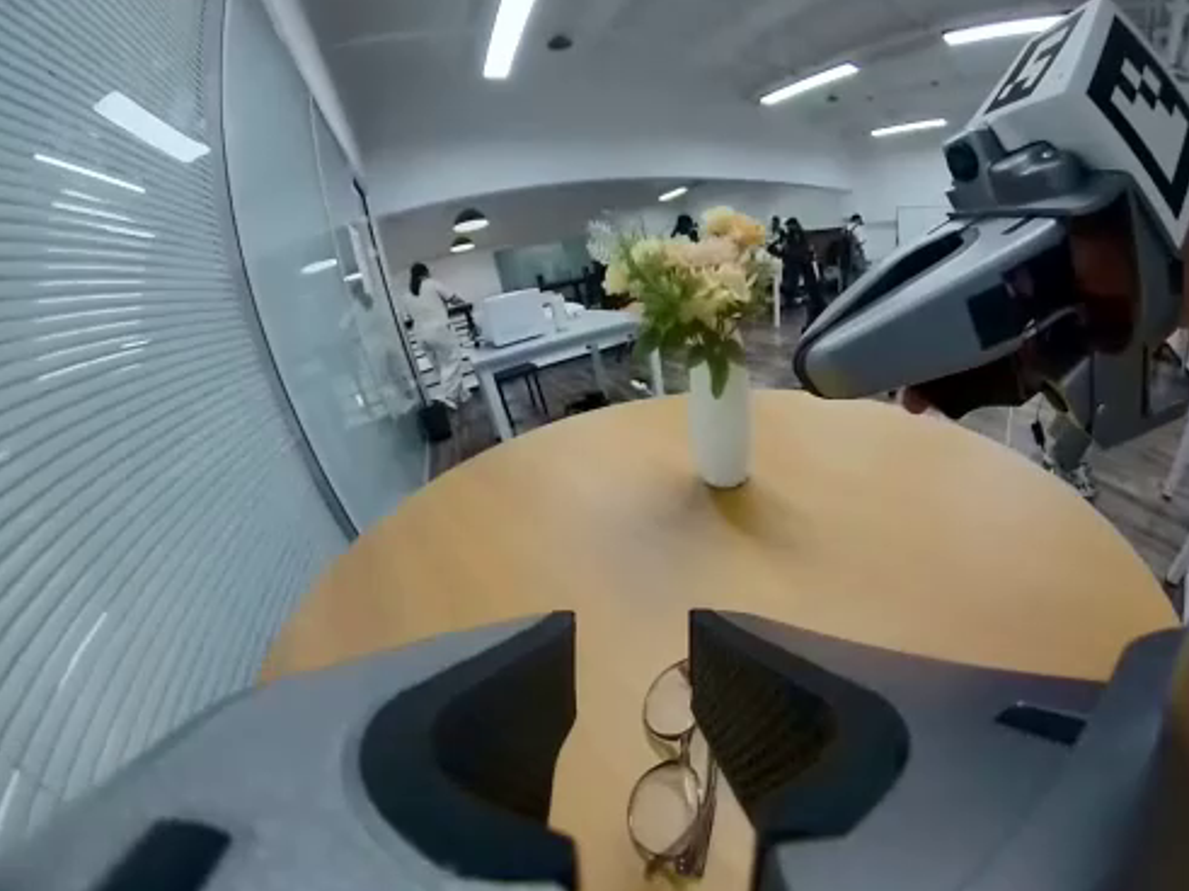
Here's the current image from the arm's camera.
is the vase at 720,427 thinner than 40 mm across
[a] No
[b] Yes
a
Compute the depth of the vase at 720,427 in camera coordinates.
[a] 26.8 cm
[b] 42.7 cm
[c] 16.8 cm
b
